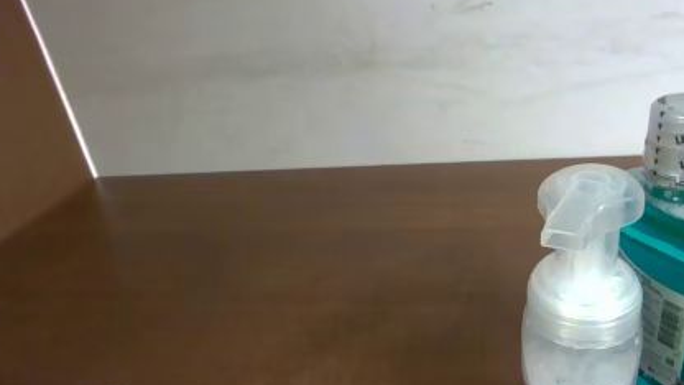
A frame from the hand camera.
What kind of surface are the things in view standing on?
They are standing on a smooth, dark brown surface that looks like wood.
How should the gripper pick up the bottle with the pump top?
Grip it around the body below the collar, keeping it upright and not pressing down on the pump head.
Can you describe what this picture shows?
A clear-white pump bottle and a bottle of teal liquid stand at the right of a mostly empty brown surface, with a pale, lightly marked surface behind it and a brown panel at the left.
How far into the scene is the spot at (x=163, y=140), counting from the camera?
71.5 cm
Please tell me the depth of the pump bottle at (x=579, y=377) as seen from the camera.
18.3 cm
